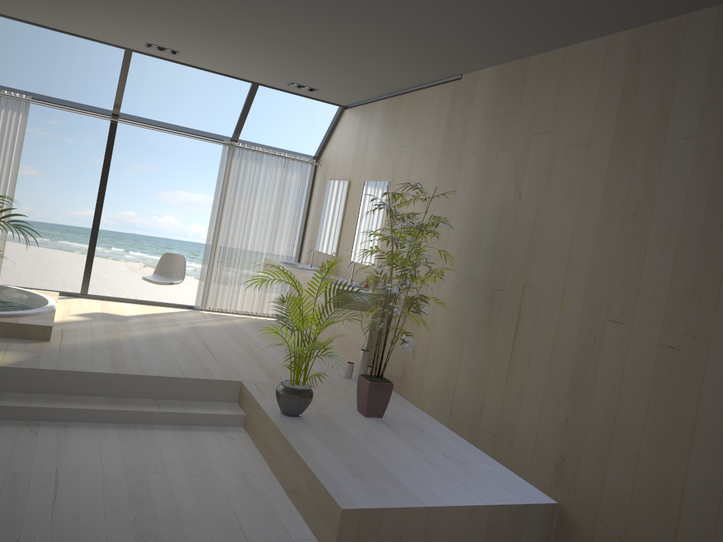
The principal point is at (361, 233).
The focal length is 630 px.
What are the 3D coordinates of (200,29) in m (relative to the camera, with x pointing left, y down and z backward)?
(1.37, -1.73, -5.30)

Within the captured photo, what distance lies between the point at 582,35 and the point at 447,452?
2.78 m

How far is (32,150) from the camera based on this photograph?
15.7 meters

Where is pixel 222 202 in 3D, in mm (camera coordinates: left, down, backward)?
(1681, -380, -7572)

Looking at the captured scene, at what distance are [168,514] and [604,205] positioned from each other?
9.48 feet

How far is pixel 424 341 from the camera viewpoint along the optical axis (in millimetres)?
5102

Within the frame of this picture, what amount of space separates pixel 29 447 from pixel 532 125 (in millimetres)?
3756

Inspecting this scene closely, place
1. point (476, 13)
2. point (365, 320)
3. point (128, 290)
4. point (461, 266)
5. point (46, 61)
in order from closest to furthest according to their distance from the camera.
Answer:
1. point (476, 13)
2. point (461, 266)
3. point (365, 320)
4. point (46, 61)
5. point (128, 290)

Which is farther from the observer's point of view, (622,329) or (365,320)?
(365,320)

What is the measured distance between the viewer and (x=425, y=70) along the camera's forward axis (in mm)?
5316

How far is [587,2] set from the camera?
3373 mm

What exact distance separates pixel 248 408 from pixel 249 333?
89.0 inches

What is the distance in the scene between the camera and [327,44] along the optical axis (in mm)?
5037

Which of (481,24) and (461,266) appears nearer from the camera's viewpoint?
(481,24)

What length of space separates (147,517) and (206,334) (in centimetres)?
329

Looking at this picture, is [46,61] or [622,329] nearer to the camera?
[622,329]

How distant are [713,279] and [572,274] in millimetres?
898

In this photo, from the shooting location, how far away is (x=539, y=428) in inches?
149

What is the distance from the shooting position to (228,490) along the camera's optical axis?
3.56 meters

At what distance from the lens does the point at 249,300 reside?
307 inches

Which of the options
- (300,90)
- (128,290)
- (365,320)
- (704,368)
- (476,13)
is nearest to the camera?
(704,368)

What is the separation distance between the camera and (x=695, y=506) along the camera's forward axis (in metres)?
2.82

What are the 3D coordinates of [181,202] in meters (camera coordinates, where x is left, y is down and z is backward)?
(5.00, -0.85, -17.32)
